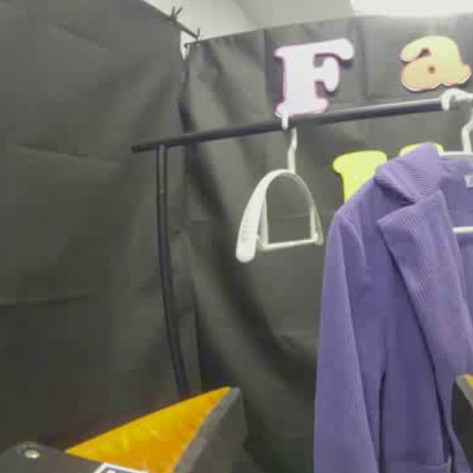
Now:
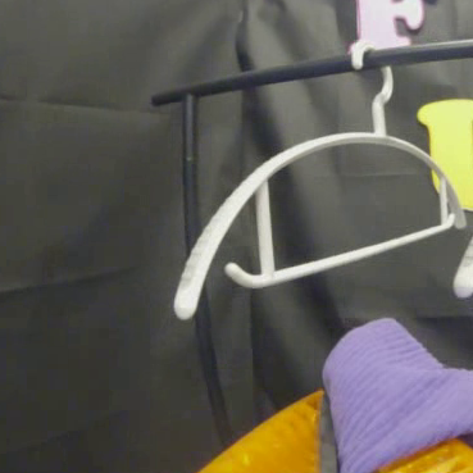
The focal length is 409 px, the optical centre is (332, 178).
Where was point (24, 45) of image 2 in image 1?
[9, 94]
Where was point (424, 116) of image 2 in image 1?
[339, 165]
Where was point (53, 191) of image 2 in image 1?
[31, 222]
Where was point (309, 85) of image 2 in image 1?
[243, 142]
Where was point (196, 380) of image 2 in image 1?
[151, 394]
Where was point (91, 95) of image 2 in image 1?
[62, 142]
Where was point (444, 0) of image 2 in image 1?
[357, 64]
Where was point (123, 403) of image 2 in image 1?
[90, 412]
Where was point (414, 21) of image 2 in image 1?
[331, 84]
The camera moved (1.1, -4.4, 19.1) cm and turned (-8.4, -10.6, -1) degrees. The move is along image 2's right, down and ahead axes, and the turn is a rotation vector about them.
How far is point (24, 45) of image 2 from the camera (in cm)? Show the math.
Match in image 1: (9, 94)
Lens distortion: too large to triangulate
Depth ≈ 60.7 cm
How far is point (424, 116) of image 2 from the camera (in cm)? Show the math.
Match in image 1: (339, 165)
Lens distortion: too large to triangulate
Depth ≈ 101.6 cm
